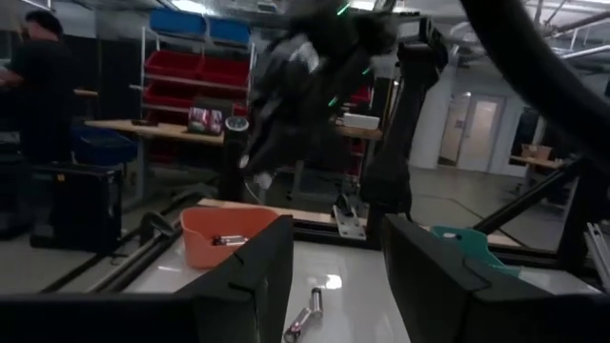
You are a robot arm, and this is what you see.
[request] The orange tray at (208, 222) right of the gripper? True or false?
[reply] false
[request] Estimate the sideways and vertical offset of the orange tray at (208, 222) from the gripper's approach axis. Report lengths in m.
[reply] left 0.176m and down 0.195m
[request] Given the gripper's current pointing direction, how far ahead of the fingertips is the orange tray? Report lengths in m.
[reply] about 0.358m
